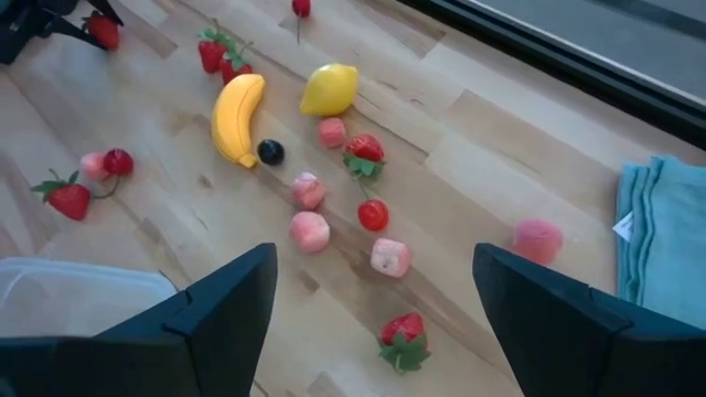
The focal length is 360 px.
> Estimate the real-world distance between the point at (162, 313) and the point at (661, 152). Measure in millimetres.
357 mm
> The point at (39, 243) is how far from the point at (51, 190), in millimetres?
58 mm
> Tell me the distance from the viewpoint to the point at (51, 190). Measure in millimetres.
341 mm
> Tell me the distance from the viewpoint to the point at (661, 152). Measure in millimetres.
280 mm
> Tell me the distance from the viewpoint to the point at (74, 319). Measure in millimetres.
315 mm
